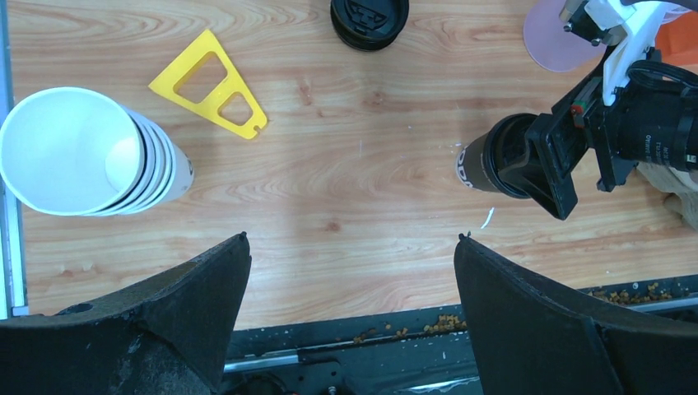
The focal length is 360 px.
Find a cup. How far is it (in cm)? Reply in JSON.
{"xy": [71, 139], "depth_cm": 28.2}
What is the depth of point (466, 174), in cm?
43.9
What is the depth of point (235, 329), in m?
0.426
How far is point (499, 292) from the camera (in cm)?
10.4
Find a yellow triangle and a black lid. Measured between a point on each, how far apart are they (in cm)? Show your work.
Yellow triangle: at (204, 48), depth ≈ 41.0 cm
Black lid: at (369, 20), depth ≈ 41.6 cm
Difference in the image plane ≈ 19.5 cm
Depth difference = 41.6 − 41.0 = 0.6 cm
Total distance = √(difference in the image plane² + depth difference²) = √(19.5² + 0.6²) = 19.5 cm
